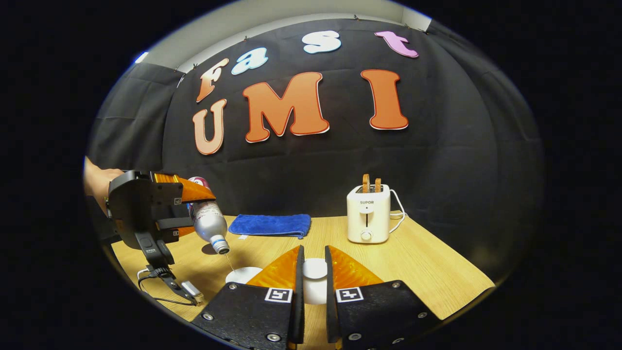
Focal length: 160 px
**What's the extra depth of the spot at (252, 210) beyond the spot at (294, 99)? Tell me briefly.**
My estimate is 15.2 cm.

**The toaster near (368, 214) and the spot at (249, 95): distance? Tell me briefly.**
Close to 74.9 cm.

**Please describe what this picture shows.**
A fisheye view shows gripper jaws over a wooden table with a white toaster, a folded blue cloth, and a bottle held by another gripper at the left, before a black backdrop bearing the letters "Fast UMI".

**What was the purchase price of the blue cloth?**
The photo cannot reveal its price.

**Does the camera see the spot at (436, 212) from a shorter distance than the toaster near (368, 214)? Yes or no?**
No.

